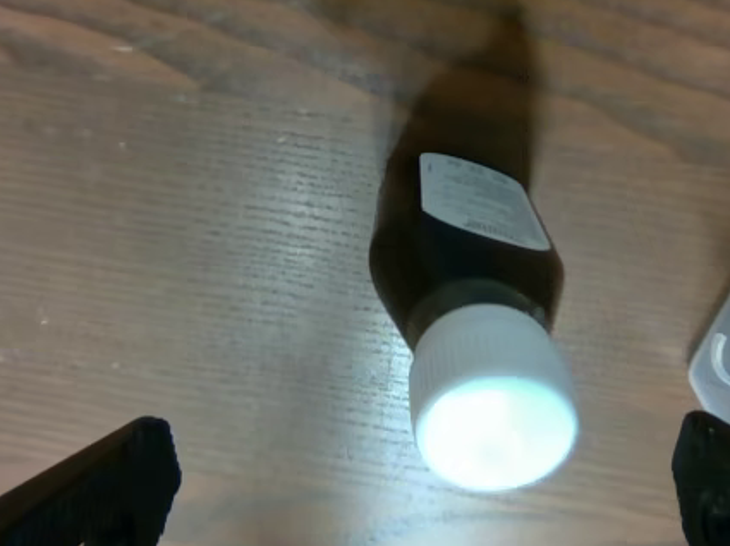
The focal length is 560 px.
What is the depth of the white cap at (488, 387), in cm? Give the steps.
True size ≈ 3.4 cm
Opposite edges: (473, 306), (508, 489)
Size in pixels = √((508 - 473)² + (489 - 306)²) = 186 px
Distance = focal length · true size / size in pixels = 560 · 3.4 / 186 = 10.2 cm
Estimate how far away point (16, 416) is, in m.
0.243
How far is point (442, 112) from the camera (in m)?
0.184
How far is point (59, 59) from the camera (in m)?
0.177
